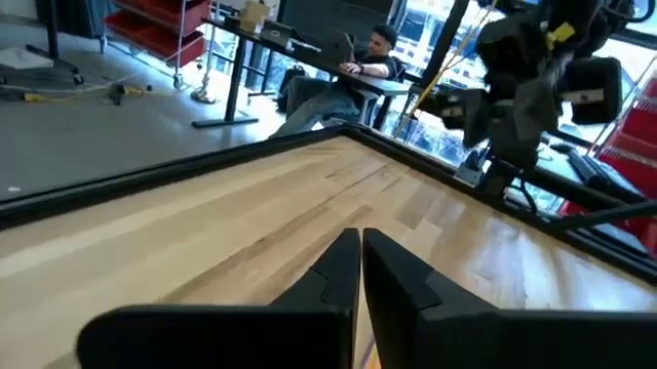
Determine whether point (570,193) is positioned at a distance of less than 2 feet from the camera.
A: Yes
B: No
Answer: B
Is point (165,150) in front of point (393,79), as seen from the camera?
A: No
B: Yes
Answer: B
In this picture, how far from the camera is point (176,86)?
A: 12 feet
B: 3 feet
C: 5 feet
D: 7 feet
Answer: A
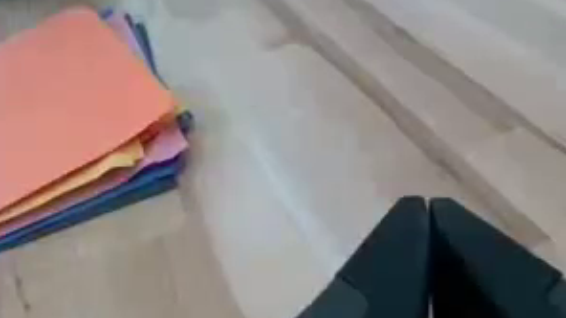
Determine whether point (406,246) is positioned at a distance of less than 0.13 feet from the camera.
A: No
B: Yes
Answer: A
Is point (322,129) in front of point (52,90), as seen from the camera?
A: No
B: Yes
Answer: B
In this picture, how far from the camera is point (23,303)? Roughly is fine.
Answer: 1 foot.
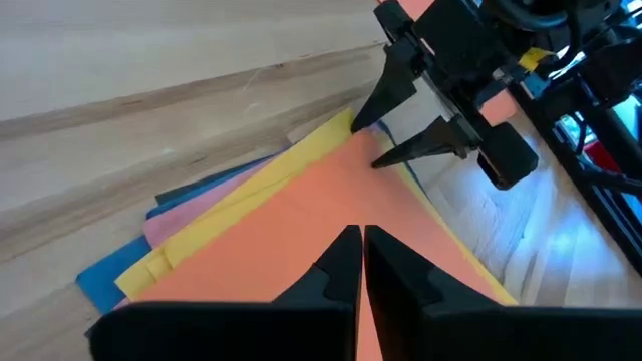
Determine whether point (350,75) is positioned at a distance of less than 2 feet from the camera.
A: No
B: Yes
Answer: B
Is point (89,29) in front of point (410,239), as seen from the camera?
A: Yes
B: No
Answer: A
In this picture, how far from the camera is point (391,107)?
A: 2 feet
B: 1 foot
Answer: B
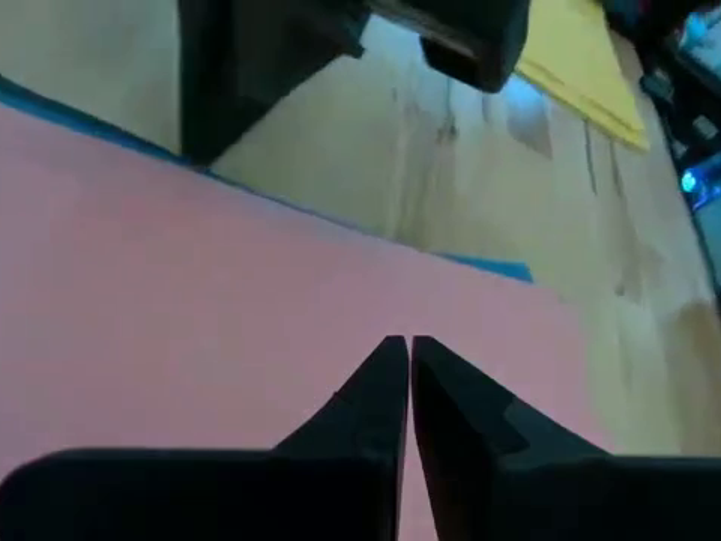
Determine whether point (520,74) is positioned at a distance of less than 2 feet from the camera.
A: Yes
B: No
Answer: A
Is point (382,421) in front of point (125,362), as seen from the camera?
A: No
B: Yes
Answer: B
